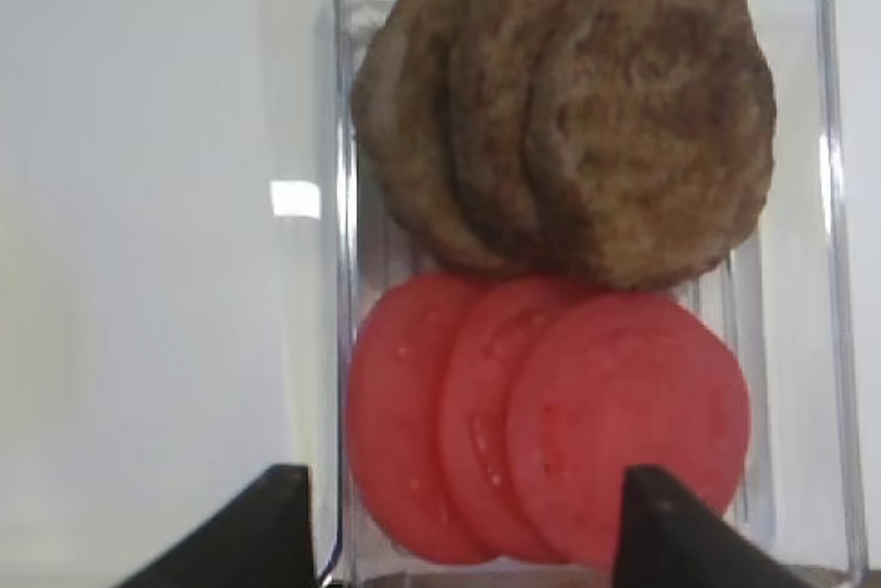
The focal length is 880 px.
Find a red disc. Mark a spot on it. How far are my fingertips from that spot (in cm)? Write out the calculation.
Where the fingertips would meet: at (466, 530), depth ≈ 12.2 cm
Red disc: at (406, 332), depth ≈ 23.4 cm
Ahead = object depth - fingertip depth = 23.4 - 12.2 = 11.2 cm
Right of the fingertips ≈ -1.7 cm
Down from the fingertips ≈ -3.0 cm
Straight-line distance = √(ahead² + right² + down²) = √(11.2² + (-1.7)² + (-3.0)²) = 11.7 cm
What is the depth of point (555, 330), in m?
0.235
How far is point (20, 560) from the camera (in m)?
0.272
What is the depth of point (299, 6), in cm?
28.3
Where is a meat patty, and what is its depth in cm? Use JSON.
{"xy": [654, 107], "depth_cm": 23.5}
